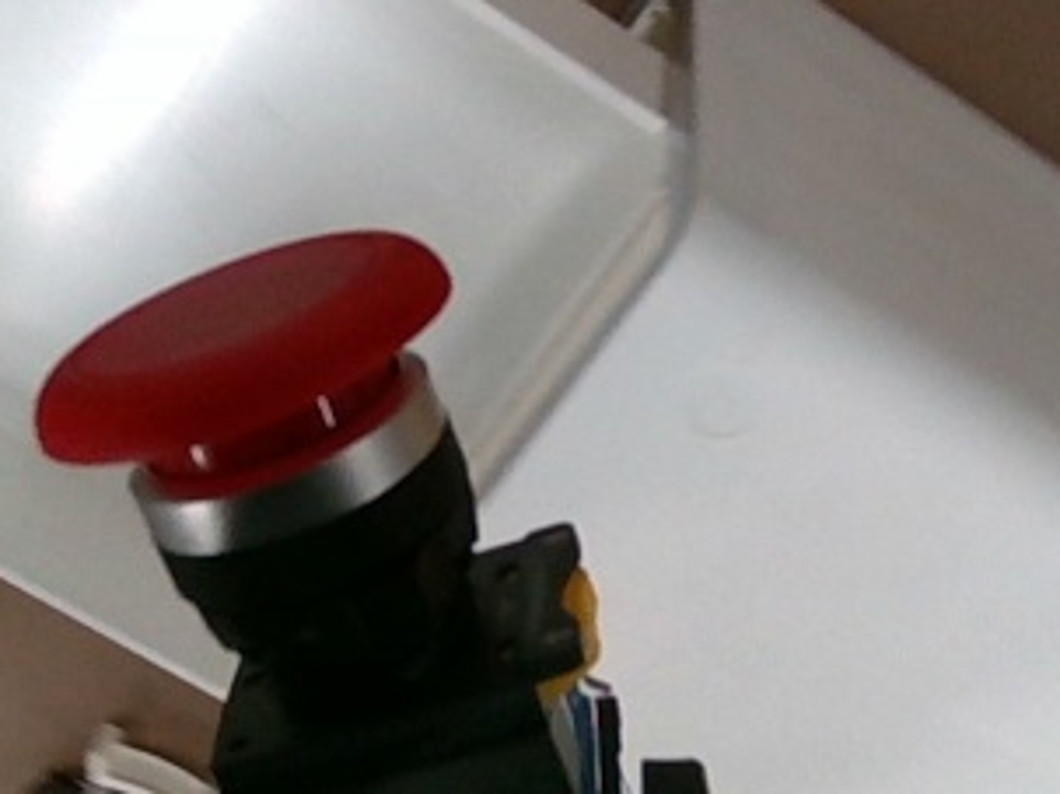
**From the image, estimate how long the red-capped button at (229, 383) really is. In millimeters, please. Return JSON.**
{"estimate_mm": 37}

